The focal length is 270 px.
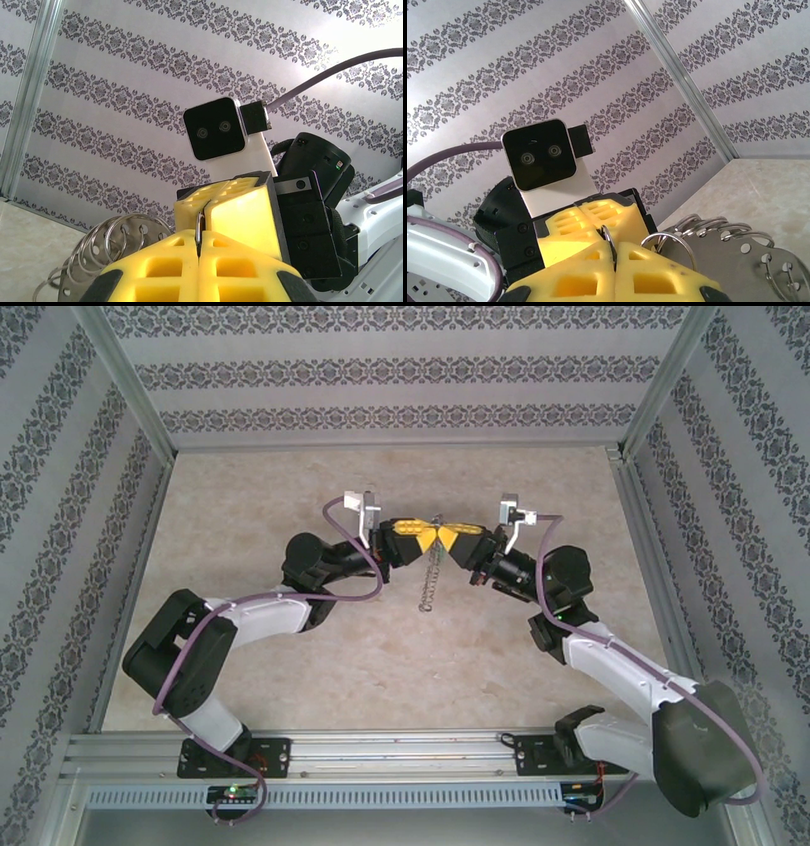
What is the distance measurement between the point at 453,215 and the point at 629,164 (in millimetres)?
502

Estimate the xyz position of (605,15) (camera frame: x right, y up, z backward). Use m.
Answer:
(-0.010, 0.404, -0.803)

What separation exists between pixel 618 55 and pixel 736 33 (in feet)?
1.10

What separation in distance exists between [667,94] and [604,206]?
757 millimetres

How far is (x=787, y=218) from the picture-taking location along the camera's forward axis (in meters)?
0.49

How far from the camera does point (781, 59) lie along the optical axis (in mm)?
560

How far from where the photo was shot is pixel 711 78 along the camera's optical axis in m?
0.77

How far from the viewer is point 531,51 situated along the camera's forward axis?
2.460ft

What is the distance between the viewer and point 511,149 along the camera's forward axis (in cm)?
17.6

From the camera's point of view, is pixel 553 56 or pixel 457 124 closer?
pixel 457 124

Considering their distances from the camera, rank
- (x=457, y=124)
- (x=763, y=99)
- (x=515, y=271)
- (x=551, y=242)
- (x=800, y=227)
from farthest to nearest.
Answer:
(x=457, y=124), (x=763, y=99), (x=800, y=227), (x=515, y=271), (x=551, y=242)

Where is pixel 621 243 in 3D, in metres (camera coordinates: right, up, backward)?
(0.004, -0.031, -0.087)

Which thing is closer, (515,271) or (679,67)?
(515,271)

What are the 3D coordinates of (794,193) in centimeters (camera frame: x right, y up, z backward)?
(38.2, -8.8, -53.4)

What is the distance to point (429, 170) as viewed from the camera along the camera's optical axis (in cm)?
68.5

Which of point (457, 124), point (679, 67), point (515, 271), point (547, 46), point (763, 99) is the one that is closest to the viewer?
point (515, 271)

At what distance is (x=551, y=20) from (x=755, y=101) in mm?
602

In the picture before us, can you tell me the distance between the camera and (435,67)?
691mm

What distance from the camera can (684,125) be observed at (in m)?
0.86

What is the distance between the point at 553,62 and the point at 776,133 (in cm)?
63.8

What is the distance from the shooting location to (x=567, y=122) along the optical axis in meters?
0.77

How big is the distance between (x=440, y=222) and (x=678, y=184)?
26.88 inches
